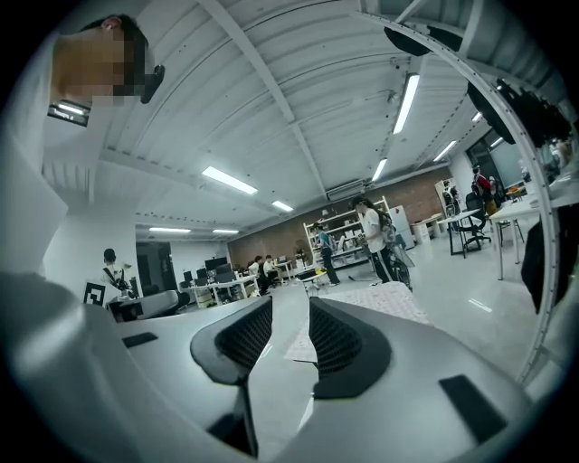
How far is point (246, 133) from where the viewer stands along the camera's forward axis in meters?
1.770

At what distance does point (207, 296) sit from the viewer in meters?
3.905

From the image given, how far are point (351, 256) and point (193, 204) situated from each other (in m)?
5.064

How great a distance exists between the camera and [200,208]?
344.4cm

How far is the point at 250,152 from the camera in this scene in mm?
2180

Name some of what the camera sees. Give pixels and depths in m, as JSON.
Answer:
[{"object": "tablecloth", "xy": [403, 303], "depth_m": 0.548}]

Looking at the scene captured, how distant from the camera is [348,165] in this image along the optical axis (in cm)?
330.8

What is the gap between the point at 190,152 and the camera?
1.712m

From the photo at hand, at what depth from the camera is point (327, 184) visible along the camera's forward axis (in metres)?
4.235

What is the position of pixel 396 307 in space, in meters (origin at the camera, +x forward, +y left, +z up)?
(0.540, -0.552, -0.393)

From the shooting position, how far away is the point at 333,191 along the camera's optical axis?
447.0cm

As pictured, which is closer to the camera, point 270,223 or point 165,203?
point 165,203

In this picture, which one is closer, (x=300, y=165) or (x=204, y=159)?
(x=204, y=159)

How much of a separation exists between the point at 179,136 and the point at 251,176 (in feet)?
5.532

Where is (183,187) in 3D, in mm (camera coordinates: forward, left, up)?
(2407, 2266, 942)

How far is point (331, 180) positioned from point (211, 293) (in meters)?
5.338

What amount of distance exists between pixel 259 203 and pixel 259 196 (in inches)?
15.06

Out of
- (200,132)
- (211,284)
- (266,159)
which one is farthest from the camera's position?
(211,284)
